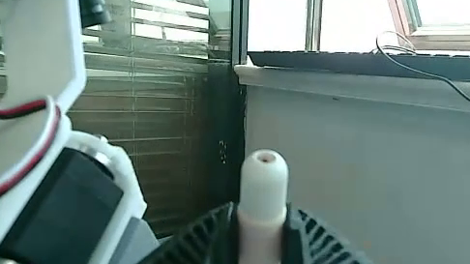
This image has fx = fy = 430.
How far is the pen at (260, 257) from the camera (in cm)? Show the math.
Real size: about 1.2 cm
Opposite edges: (238, 256), (281, 258)
Size in pixels = sqrt((281 - 238)^2 + (258 - 256)^2) = 43 px
Distance from the camera = focal length * real size / size in pixels = 430 * 1.2 / 43 = 12.0 cm
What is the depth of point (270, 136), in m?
0.735
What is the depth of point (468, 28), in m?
0.897
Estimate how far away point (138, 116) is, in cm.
69.9
